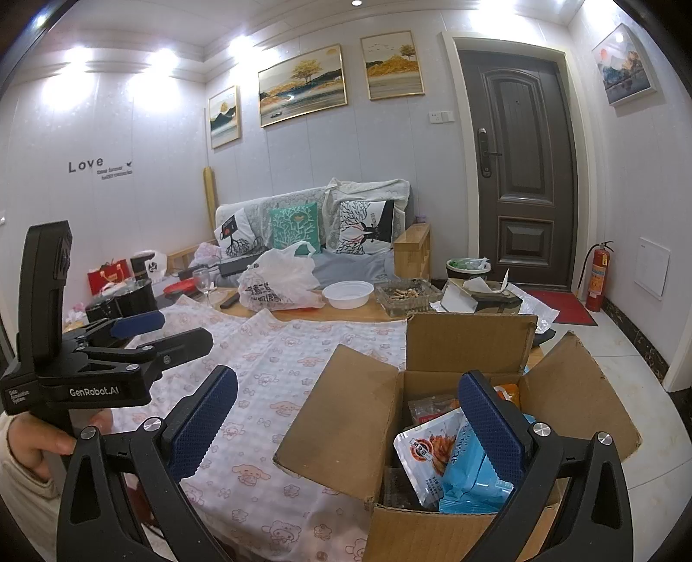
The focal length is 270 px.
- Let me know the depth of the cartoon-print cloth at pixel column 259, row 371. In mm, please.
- 477 millimetres.
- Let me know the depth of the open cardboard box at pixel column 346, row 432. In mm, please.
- 187 millimetres.
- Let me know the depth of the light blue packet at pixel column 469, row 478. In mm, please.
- 130 millimetres.
